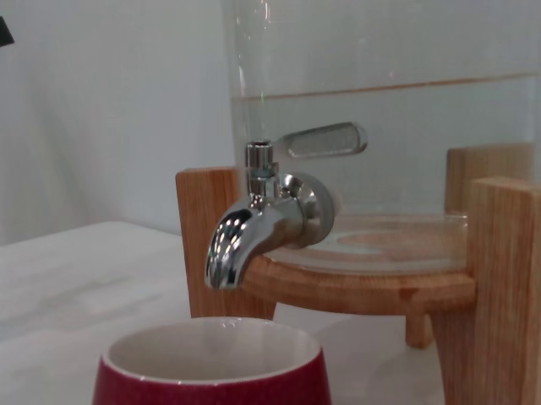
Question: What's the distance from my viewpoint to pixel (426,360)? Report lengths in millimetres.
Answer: Approx. 340mm

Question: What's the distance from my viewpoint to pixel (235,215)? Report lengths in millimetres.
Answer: Approx. 197mm

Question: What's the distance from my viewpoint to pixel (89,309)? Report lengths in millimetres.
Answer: Approx. 464mm

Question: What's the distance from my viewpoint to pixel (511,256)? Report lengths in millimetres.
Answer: Approx. 189mm

